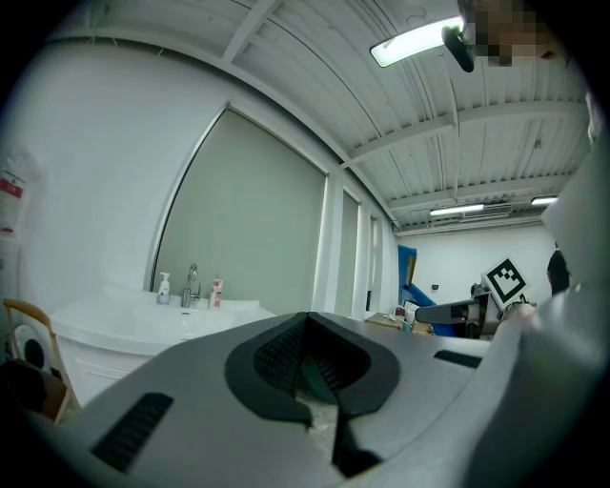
How far is point <236, 192> from point <436, 225>?
A: 0.59 metres
B: 4.19 metres
C: 2.18 metres
D: 1.14 metres

B

which of point <391, 220> and point <247, 254> does the camera see from farther away
A: point <247, 254>
B: point <391, 220>

B

If you measured straight from point <271, 298> to point <408, 133> with a ruler, what would you get?
A: 2.32 metres
B: 4.99 metres

A

What margin of depth does point <436, 225> have over point <408, 133>?
A: 1.63 metres
B: 0.83 metres

A

closer to camera: point <422, 140> or point <236, 192>?
A: point <236, 192>
B: point <422, 140>

A

So how far is point <391, 220> from point <422, 140>?
A: 1.04 metres
B: 2.23 metres

B

